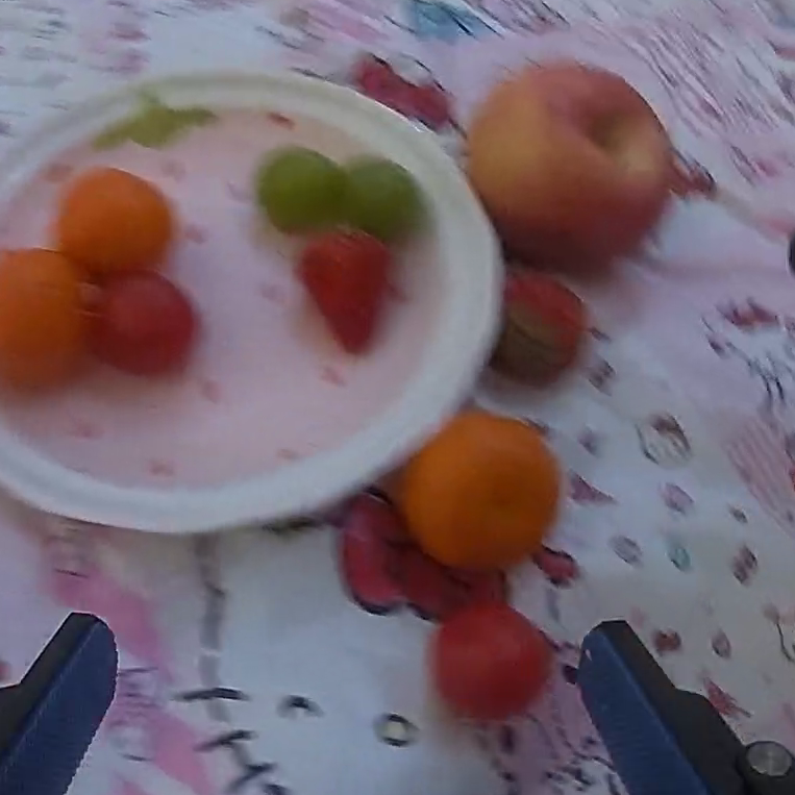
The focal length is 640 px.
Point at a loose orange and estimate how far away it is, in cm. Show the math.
Pixel: (478, 489)
Edges: (424, 553), (542, 435)
Size in the image = √((542 − 424)² + (553 − 435)²) = 167 px
Physical size ≈ 4.5 cm
Depth = focal length × physical size / size in the image = 640 × 4.5 / 167 = 17.2 cm
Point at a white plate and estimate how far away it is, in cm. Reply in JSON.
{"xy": [452, 367], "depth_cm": 18.7}
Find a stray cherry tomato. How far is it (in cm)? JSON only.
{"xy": [489, 659], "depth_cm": 13.8}
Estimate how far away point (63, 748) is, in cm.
8.3
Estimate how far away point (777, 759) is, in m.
0.063
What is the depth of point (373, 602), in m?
0.173
